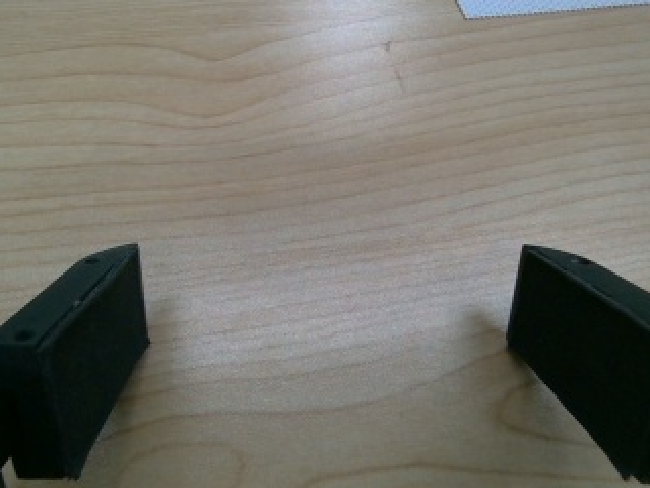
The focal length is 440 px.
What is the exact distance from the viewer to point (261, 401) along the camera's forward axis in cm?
9.3

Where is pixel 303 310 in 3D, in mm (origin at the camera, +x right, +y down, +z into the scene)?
(-5, 15, 103)

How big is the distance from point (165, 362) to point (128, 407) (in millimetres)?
12

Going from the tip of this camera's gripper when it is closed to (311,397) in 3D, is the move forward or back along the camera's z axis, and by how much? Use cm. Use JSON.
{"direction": "back", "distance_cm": 2.0}

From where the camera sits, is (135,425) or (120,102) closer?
(135,425)

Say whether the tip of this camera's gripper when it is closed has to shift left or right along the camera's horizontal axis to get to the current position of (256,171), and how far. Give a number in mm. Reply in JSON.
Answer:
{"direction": "left", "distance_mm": 19}

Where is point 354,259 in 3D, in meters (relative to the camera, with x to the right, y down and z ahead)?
(0.007, 0.004, 0.110)

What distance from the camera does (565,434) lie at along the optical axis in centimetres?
9.5

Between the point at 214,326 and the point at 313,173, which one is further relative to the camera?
the point at 313,173

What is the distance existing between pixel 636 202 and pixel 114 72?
0.16 metres

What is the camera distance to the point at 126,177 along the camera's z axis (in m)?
0.12

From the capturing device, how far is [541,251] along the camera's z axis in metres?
0.09

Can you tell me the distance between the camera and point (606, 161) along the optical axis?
0.13 meters

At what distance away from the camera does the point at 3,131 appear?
0.12 meters

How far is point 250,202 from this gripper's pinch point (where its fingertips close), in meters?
0.03

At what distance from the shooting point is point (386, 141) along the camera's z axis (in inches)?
5.05

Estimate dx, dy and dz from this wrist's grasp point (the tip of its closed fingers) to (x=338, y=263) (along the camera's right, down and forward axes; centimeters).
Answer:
(0.3, -0.3, -0.5)

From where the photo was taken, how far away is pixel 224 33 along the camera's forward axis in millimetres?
145

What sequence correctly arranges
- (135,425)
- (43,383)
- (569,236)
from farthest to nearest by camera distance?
(569,236)
(135,425)
(43,383)

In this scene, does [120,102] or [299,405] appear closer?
[299,405]

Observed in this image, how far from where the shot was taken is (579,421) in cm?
7.6

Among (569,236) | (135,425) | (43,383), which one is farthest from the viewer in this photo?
(569,236)

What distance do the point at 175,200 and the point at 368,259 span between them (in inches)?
2.07

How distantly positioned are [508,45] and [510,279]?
86 mm

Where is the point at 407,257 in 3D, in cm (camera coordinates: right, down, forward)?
(2.0, 0.3, 11.1)

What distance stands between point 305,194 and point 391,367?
4.9 centimetres

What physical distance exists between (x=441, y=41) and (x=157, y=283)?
120mm
